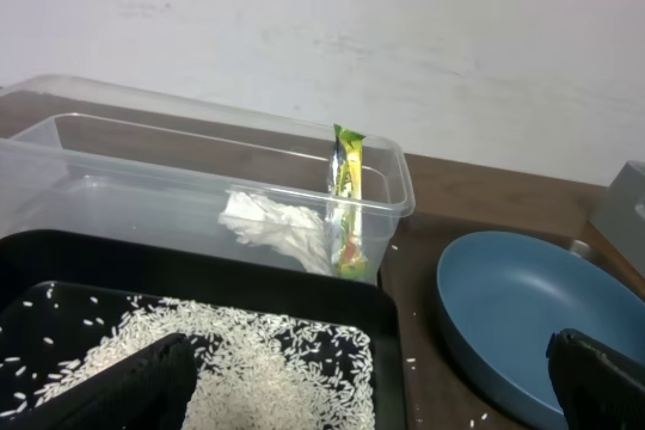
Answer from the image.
Report fingertip-to-black tray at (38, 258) range. In mm, please. Roughly is fine. Reply in plain English.
Answer: Right now, the black tray is 283mm from the gripper tips.
Is the blue plate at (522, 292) left or right of the gripper, and by how much? In mm, please. Roughly is fine. Reply in plain English.
Answer: The lateral move that lines the hand up with the blue plate is 150mm to the right.
Moving forward 100mm along where it's aimed, does the hand stay short of the blue plate?
Answer: Yep
